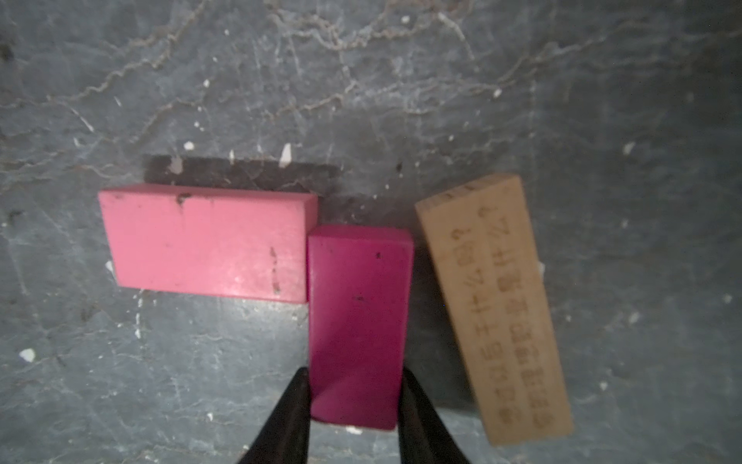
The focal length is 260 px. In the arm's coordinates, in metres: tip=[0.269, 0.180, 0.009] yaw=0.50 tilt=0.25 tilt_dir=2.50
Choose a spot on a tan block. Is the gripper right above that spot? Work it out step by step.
Tan block: at (494, 309)
Going straight down, the gripper lands at: (359, 380)
Error right in the image ~ 0.038 m
Error up in the image ~ 0.035 m
Image right, in the arm's axes = (cos(yaw), sin(yaw)) = (cos(0.50), sin(0.50)) = (0.878, 0.479)
Image up, in the arm's axes = (-sin(yaw), cos(yaw)) = (-0.479, 0.878)
Move = error right * image right + error up * image up = 0.038 * (0.878, 0.479) + 0.035 * (-0.479, 0.878) = (0.017, 0.049) m
Target = tip + move = (0.269, 0.180) + (0.017, 0.049) = (0.286, 0.229) m
Length of the move = sqrt(0.017**2 + 0.049**2) = 0.052 m
Lined up (within 0.02 m)? 0.052 >= 0.02, so no
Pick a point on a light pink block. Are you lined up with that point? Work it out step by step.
Light pink block: at (205, 241)
Going straight down, the gripper lands at: (359, 380)
Error right in the image ~ -0.044 m
Error up in the image ~ 0.051 m
Image right, in the arm's axes = (cos(yaw), sin(yaw)) = (cos(0.50), sin(0.50)) = (0.878, 0.479)
Image up, in the arm's axes = (-sin(yaw), cos(yaw)) = (-0.479, 0.878)
Move = error right * image right + error up * image up = -0.044 * (0.878, 0.479) + 0.051 * (-0.479, 0.878) = (-0.063, 0.024) m
Target = tip + move = (0.269, 0.180) + (-0.063, 0.024) = (0.206, 0.204) m
Length of the move = sqrt((-0.063)**2 + 0.024**2) = 0.067 m
Lined up (within 0.02 m)? 0.067 >= 0.02, so no
